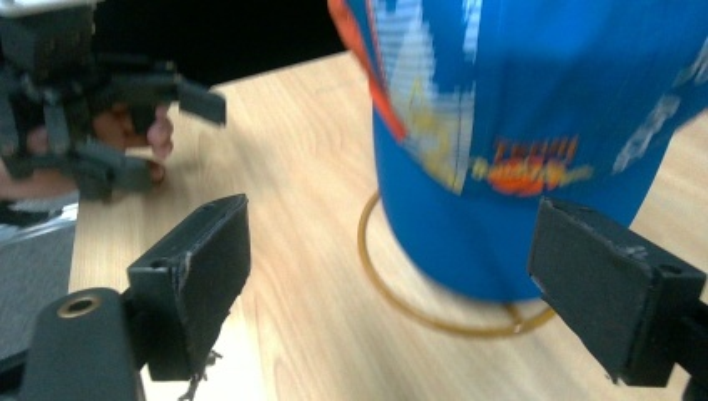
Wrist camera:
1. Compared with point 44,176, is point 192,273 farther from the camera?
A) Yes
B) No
B)
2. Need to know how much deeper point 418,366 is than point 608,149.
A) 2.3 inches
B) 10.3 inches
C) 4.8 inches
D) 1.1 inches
A)
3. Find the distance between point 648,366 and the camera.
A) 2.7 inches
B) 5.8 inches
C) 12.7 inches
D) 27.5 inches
A)
